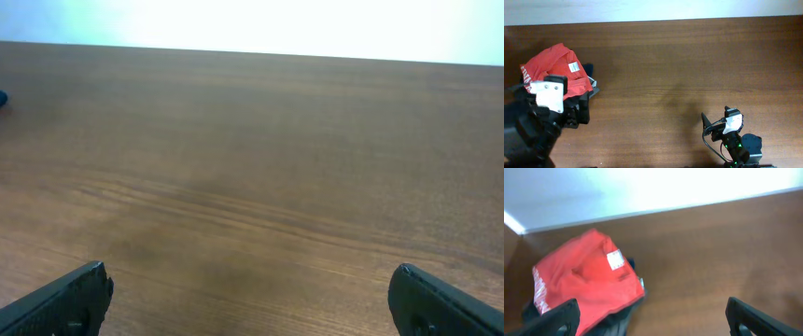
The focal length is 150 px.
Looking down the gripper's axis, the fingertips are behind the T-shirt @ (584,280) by 195 mm.
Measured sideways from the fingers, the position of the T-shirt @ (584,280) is 150 mm to the left.
